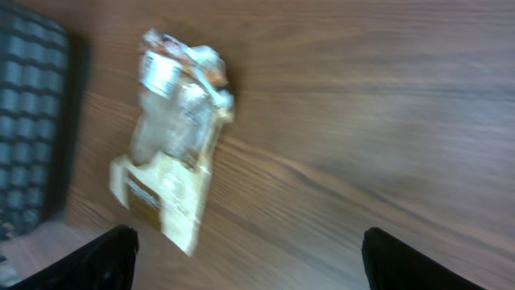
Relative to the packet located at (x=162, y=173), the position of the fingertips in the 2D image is lower.
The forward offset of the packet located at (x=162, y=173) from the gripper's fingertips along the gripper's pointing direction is 17.2 cm.
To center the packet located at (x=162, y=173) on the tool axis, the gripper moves 10.2 cm to the left and 7.6 cm down.
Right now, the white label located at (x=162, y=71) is 24.5 cm from the gripper tips.
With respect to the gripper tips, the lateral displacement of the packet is 10.2 cm to the left.
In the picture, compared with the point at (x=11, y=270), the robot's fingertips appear higher.
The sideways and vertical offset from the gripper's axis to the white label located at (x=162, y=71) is 10.4 cm to the left and 2.5 cm up.
